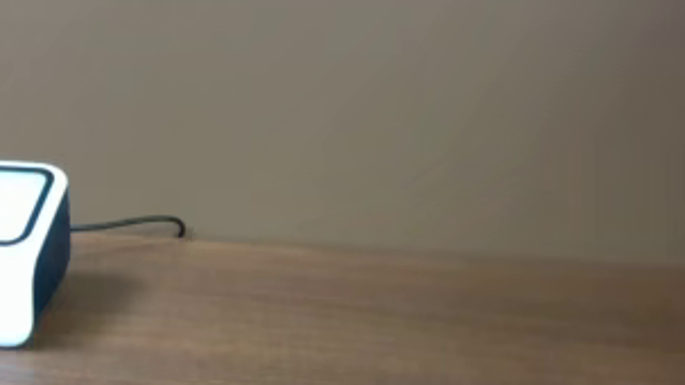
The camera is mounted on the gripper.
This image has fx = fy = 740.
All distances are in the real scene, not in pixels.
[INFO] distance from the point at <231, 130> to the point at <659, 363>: 353 millimetres
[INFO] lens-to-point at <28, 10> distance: 564 millimetres
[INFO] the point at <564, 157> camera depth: 613 millimetres
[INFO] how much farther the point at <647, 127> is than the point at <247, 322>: 104 millimetres
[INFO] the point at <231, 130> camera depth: 601 millimetres
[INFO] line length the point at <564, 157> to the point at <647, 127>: 63 millimetres
